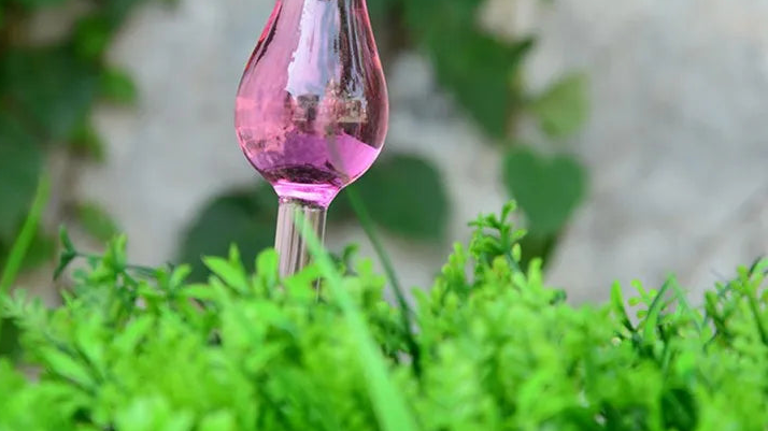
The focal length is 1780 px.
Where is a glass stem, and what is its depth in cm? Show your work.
Pixel: (294, 234)
Edges: (286, 276), (303, 200)
Span in the image = sqrt((303 - 286)^2 + (276 - 200)^2) = 78 px
Actual span ≈ 2.2 cm
Distance = focal length * actual span / span in the image = 1780 * 2.2 / 78 = 50.2 cm
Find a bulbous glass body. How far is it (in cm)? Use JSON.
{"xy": [313, 84], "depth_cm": 48.9}
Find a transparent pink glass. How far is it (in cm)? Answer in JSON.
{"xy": [320, 19], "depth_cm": 49.9}
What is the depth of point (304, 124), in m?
0.489
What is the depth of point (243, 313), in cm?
39.1
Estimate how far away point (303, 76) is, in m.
0.491
